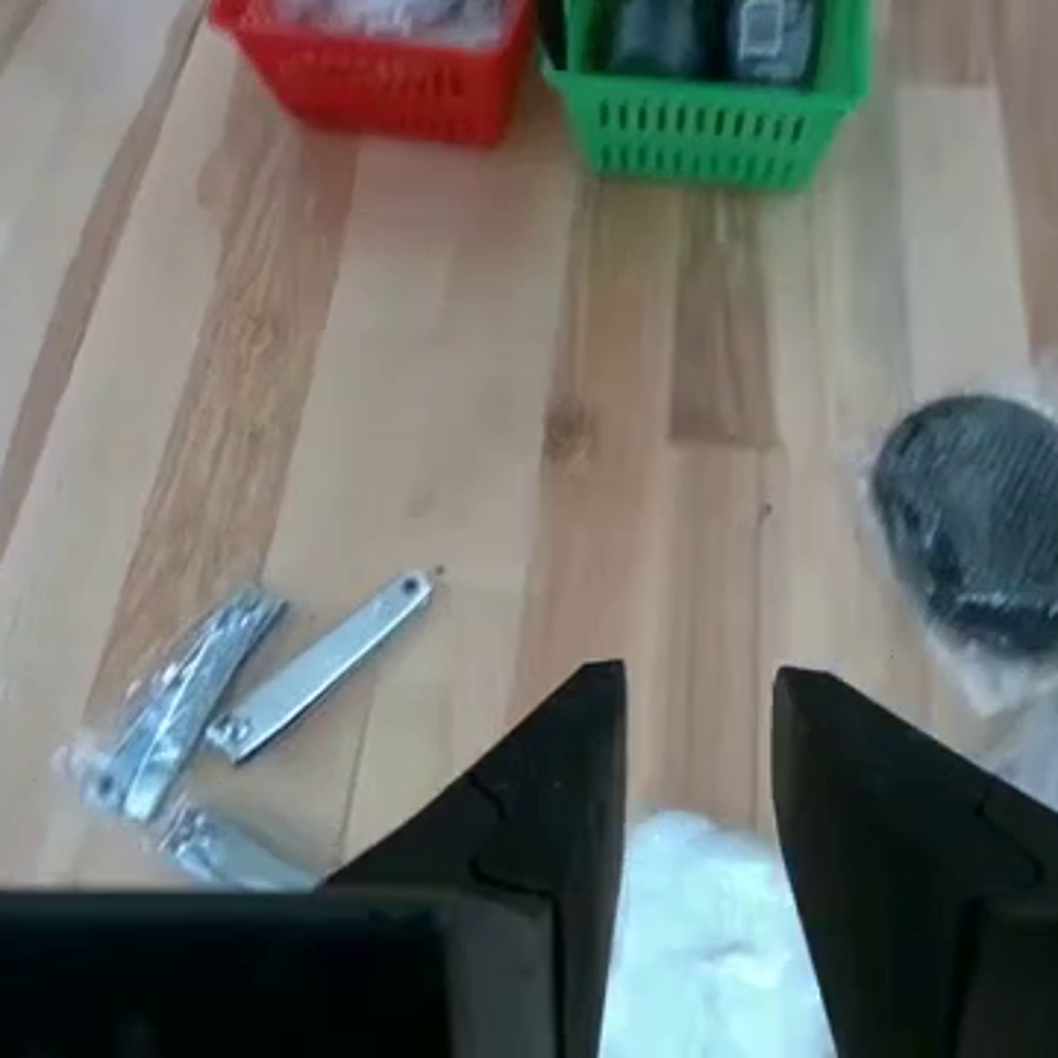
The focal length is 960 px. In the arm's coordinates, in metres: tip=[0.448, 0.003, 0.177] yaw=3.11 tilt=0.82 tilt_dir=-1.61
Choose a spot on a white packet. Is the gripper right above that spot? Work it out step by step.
White packet: at (695, 900)
Spot straight below the gripper: (651, 874)
Gap right in the image ~ 0.011 m
Gap up in the image ~ -0.008 m
Image right, in the arm's axes = (cos(yaw), sin(yaw)) = (cos(3.11), sin(3.11)) = (-1.000, 0.032)
Image up, in the arm's axes = (-sin(yaw), cos(yaw)) = (-0.032, -1.000)
Move = gap right * image right + gap up * image up = 0.011 * (-1.000, 0.032) + (-0.008) * (-0.032, -1.000) = (-0.011, 0.008) m
Goal = tip + move = (0.448, 0.003) + (-0.011, 0.008) = (0.437, 0.011) m
Length of the move = sqrt((-0.011)**2 + 0.008**2) = 0.014 m
Lined up (within 0.02 m)? 0.014 < 0.02, so yes
